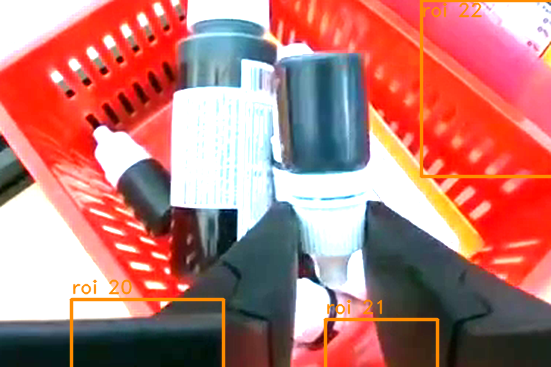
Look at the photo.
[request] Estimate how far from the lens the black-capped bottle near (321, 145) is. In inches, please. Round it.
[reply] 4
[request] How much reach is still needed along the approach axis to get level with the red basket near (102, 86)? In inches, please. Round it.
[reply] 3
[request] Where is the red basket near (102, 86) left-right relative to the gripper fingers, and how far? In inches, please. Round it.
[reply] left: 3
